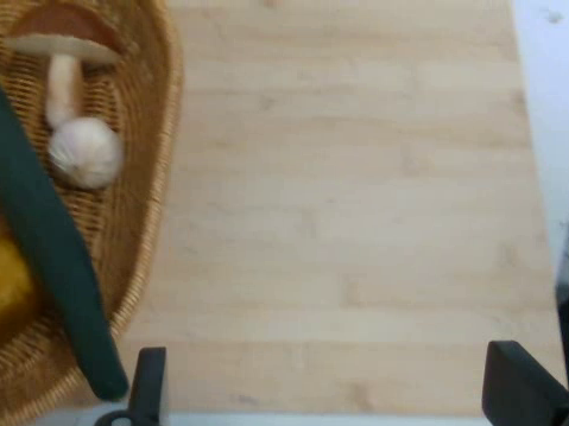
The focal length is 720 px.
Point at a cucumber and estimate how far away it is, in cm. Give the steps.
Location: (23, 196)
Endpoints: (3, 217), (55, 190)
Size in the image = sqrt((55 - 3)^2 + (217 - 190)^2) = 59 px
Real size ≈ 3.6 cm
Distance = focal length * real size / size in the image = 720 * 3.6 / 59 = 43.9 cm
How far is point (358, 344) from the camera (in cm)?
47.9
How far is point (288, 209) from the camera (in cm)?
51.1
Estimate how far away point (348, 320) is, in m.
0.484
